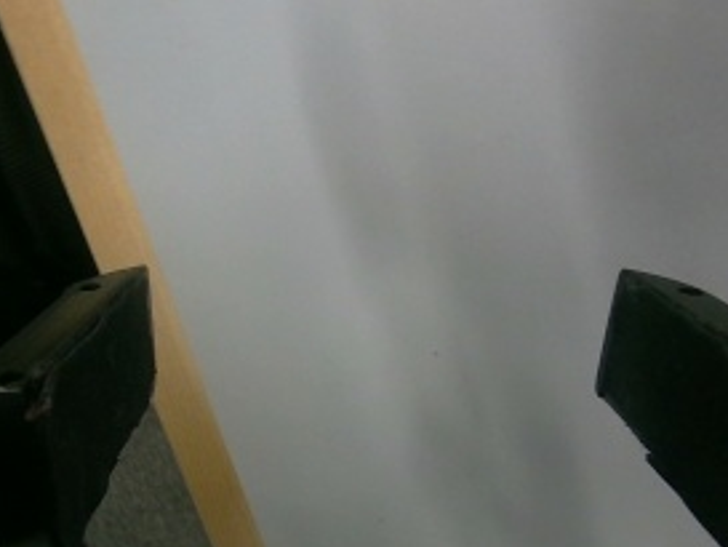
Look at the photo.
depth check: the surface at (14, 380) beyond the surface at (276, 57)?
No.
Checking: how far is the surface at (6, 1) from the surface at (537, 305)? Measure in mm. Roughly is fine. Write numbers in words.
One hundred eighty-nine millimetres.
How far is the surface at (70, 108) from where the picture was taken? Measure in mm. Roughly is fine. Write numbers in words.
One hundred seventy-seven millimetres.
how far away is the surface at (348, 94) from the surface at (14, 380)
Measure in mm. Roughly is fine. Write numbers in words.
One hundred twenty-seven millimetres.
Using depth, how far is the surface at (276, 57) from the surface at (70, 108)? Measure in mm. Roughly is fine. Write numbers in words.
Sixty-nine millimetres.
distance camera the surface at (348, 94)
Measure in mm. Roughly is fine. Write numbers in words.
One hundred sixty-six millimetres.
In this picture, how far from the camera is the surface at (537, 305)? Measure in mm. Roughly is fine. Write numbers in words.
One hundred seventy-six millimetres.
